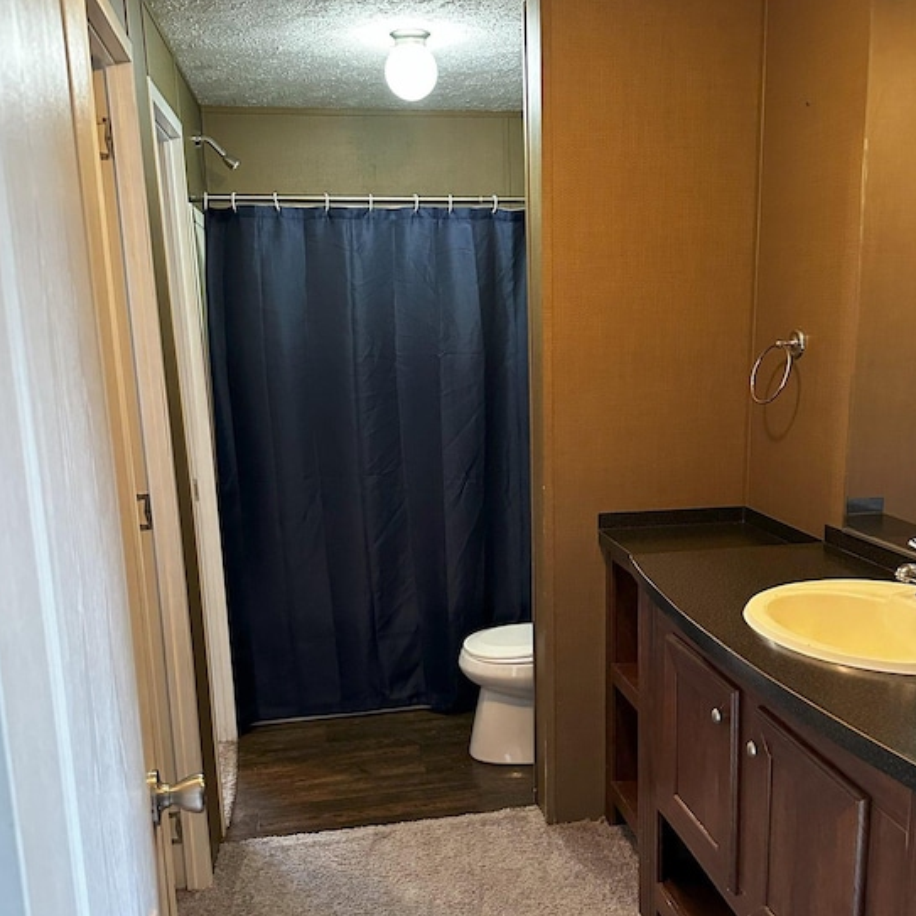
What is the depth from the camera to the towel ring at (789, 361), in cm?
248.6
